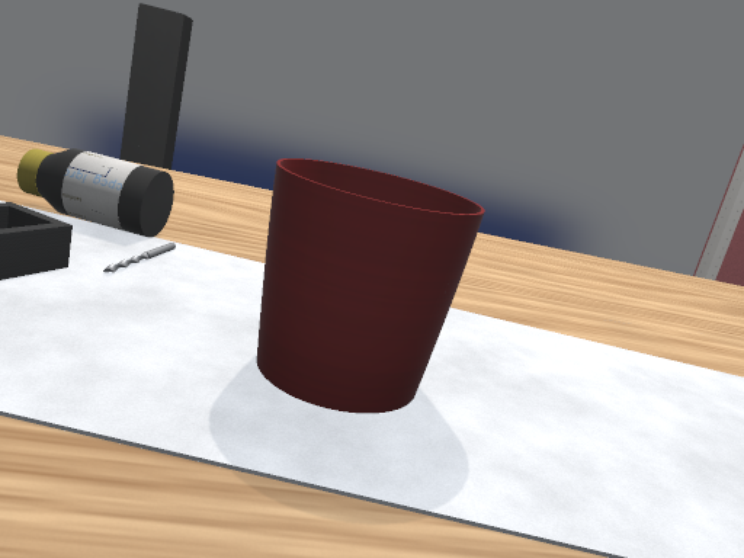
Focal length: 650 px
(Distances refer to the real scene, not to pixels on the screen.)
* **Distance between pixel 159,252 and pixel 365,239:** 7.9 in
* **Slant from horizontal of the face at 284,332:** 84 deg
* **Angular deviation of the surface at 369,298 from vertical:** 5 deg
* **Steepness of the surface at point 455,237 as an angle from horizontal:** 87 deg
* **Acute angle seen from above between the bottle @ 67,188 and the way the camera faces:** 84 deg
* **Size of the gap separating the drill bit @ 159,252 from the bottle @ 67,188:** 0.7 in
